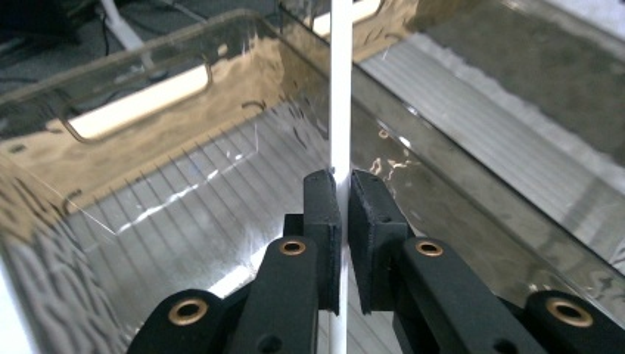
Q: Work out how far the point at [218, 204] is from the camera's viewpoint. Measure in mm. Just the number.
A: 208
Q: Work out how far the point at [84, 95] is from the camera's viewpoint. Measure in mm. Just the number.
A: 170
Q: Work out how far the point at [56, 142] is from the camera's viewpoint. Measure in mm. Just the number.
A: 173
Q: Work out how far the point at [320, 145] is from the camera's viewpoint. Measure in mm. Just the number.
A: 216
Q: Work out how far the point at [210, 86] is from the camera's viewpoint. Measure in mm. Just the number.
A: 215
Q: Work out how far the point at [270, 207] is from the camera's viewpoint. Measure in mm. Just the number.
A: 210
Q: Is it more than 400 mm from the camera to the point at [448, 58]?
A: no
